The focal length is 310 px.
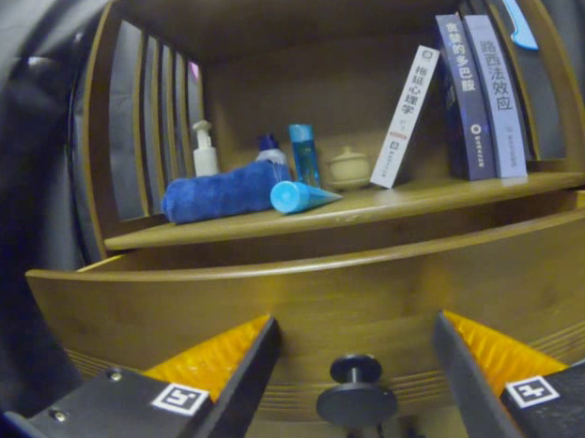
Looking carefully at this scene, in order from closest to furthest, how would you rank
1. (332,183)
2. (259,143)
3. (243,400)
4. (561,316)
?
(243,400)
(561,316)
(332,183)
(259,143)

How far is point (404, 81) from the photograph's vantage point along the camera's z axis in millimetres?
546

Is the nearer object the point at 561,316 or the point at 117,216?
the point at 561,316

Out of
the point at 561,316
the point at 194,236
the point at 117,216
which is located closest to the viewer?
the point at 561,316

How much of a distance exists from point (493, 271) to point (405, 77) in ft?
1.860

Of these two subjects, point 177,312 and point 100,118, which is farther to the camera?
point 100,118

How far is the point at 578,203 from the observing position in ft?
0.657

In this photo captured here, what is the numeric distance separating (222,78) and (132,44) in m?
0.348

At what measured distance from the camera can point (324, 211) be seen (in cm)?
28.7

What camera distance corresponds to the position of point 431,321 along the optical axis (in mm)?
143

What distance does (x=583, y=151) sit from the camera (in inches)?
7.97

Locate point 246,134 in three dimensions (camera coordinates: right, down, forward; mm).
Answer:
(-102, -200, 620)

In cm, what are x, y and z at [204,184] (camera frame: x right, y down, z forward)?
(-11.3, -4.8, 37.7)

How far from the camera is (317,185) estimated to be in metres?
0.540

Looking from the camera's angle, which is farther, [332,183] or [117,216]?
[332,183]

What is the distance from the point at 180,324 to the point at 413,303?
5.34 inches

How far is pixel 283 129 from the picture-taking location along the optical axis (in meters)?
0.607

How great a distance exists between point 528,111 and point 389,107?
1.022 ft

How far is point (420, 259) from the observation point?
14.0 cm

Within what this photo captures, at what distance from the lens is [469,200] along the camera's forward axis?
23.6 centimetres

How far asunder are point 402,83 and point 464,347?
0.609 m

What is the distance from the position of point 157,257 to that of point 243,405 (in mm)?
282

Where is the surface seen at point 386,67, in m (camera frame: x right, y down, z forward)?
(0.182, -0.364, 0.549)
